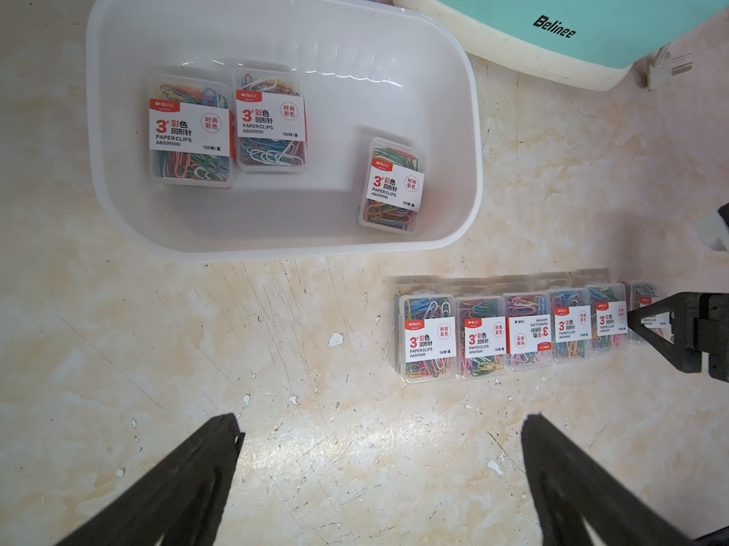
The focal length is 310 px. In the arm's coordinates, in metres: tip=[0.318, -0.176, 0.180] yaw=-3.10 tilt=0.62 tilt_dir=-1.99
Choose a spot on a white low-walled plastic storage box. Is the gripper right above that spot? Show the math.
White low-walled plastic storage box: at (380, 65)
Where the gripper would land: (312, 344)
Offset right in the picture ≈ 0.052 m
Offset up in the picture ≈ 0.219 m
Picture right, in the arm's axes = (cos(yaw), sin(yaw)) = (cos(-3.10), sin(-3.10)) = (-0.999, -0.042)
Picture up, in the arm's axes = (-sin(yaw), cos(yaw)) = (0.042, -0.999)
Move = offset right × picture right + offset up × picture up = 0.052 × (-0.999, -0.042) + 0.219 × (0.042, -0.999) = (-0.043, -0.221) m
New position = tip + move = (0.318, -0.176) + (-0.043, -0.221) = (0.275, -0.397) m
Distance to move = √((-0.043)² + (-0.221)²) = 0.225 m
Lined up (within 0.02 m)? 0.225 ≥ 0.02, so no
